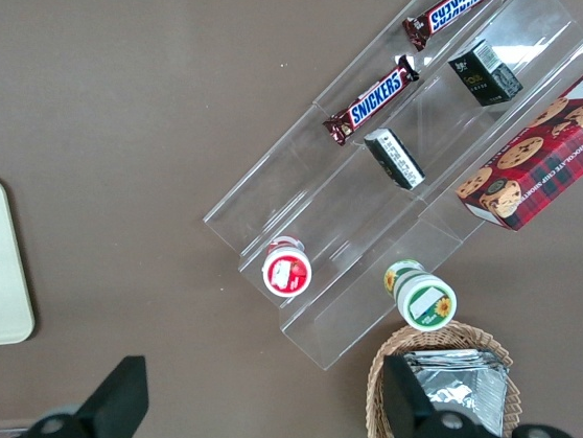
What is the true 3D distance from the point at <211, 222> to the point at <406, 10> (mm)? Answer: 393 millimetres
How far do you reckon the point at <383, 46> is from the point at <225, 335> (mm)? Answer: 473 millimetres
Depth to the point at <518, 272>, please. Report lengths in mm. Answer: 619 millimetres
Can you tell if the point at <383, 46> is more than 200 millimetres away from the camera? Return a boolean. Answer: true
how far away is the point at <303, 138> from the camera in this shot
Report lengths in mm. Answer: 582 millimetres
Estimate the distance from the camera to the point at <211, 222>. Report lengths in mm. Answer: 598 millimetres
